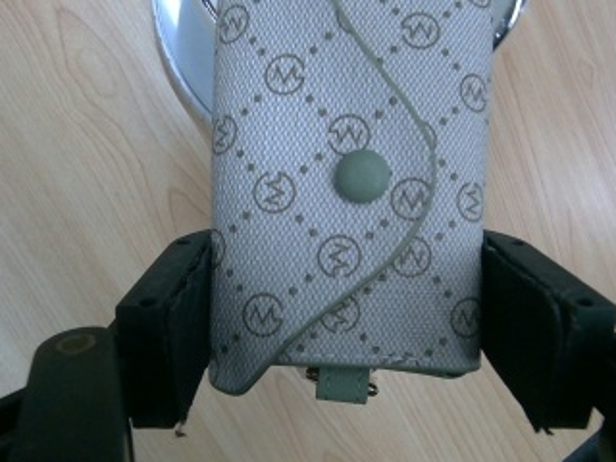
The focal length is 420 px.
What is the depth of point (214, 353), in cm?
8.3
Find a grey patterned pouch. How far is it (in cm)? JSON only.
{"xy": [351, 83], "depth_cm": 8.0}
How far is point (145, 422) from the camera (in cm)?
6.9
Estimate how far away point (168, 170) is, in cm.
21.3
